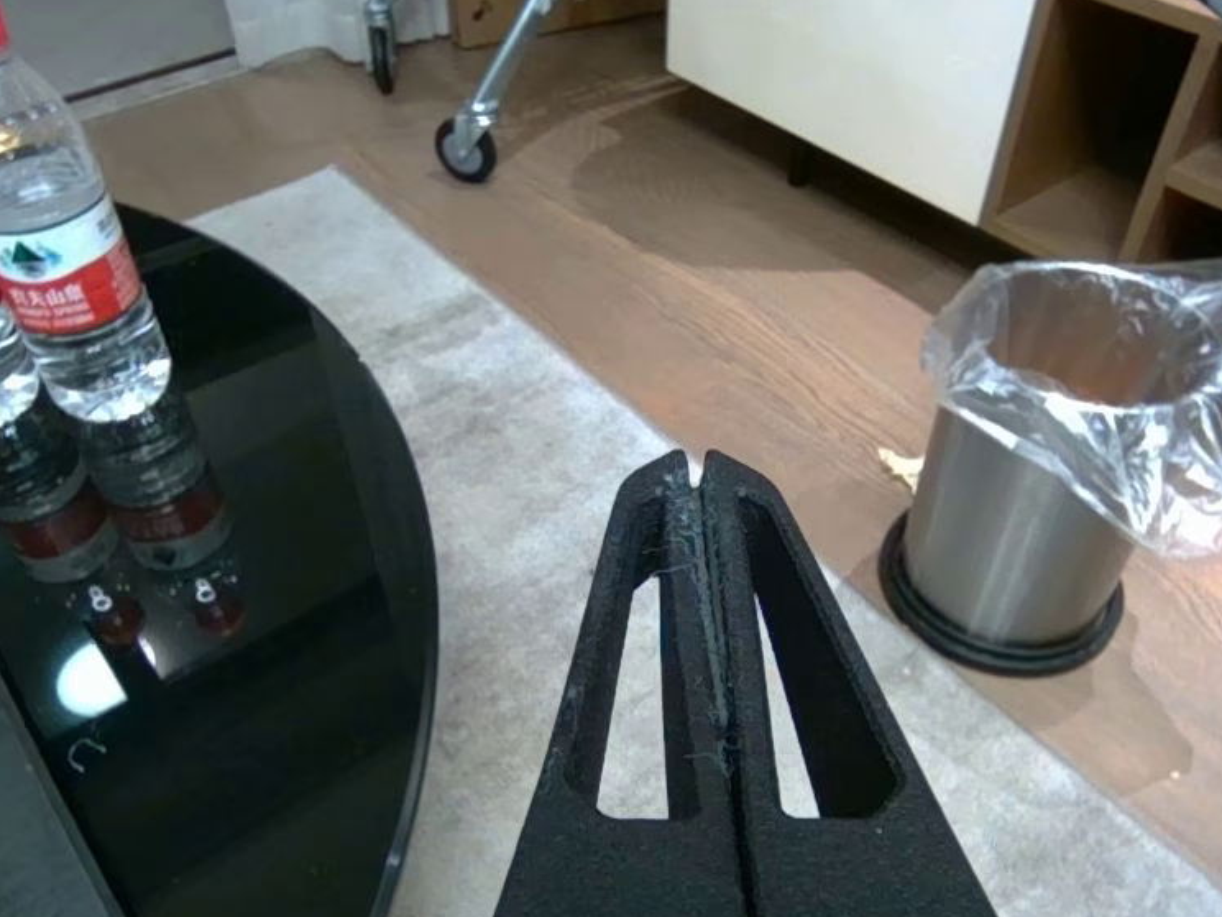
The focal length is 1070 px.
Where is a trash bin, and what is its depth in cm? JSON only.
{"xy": [1132, 429], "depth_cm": 76.7}
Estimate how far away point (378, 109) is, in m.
1.833
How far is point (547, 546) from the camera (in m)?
1.119
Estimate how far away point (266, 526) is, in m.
0.516
